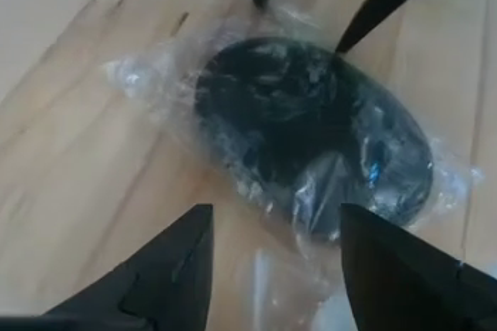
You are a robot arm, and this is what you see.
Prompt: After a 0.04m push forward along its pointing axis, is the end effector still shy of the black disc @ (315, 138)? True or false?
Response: True.

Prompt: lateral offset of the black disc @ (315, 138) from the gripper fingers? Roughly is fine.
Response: Centering the tool tip on the black disc @ (315, 138) calls for a sideways translation of 0.02m right.

